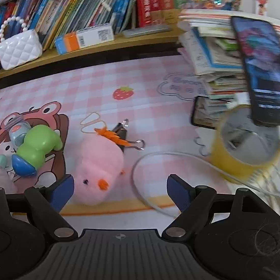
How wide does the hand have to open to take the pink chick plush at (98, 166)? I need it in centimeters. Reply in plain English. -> That'd be about 4.3 cm.
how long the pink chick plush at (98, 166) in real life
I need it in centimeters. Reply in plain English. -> I'd say 6.9 cm.
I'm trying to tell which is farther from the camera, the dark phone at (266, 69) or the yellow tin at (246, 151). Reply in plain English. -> Probably the yellow tin.
